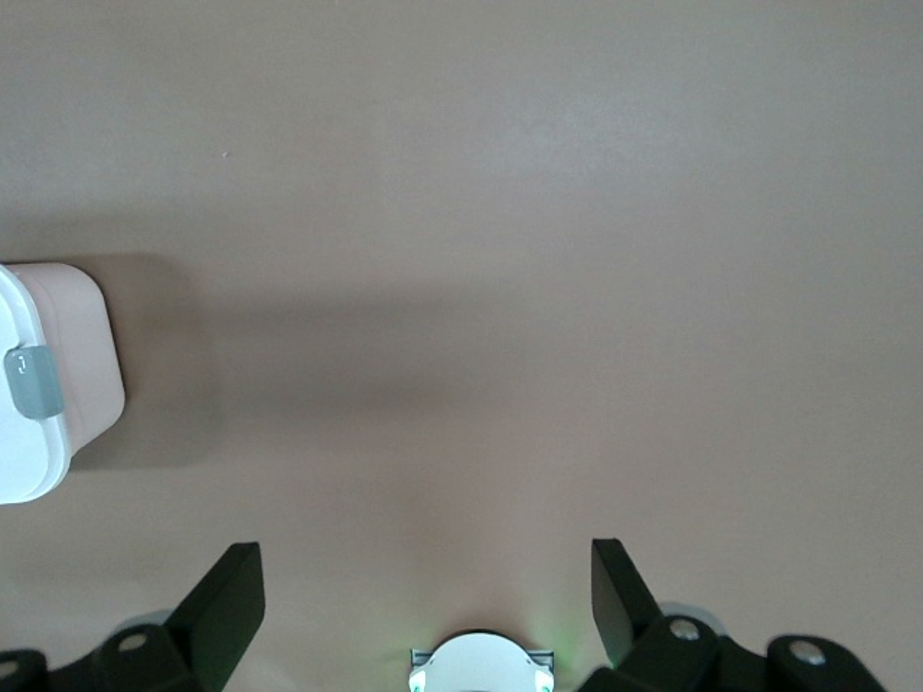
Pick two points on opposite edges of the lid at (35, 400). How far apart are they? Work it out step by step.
True size ≈ 18.1 cm
Endpoints: (35, 306), (35, 498)
Size in pixels = 498 - 306 = 192 px
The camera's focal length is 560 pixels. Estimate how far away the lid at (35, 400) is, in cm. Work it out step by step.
Depth = focal length * true size / size in pixels = 560 * 18.1 / 192 = 52.8 cm
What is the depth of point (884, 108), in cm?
54.2
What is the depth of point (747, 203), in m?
0.569
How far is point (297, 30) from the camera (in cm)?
54.6
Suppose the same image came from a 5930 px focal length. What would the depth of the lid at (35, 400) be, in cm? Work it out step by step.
Depth = focal length * true size / size in pixels = 5930 * 18.1 / 192 = 559.0 cm
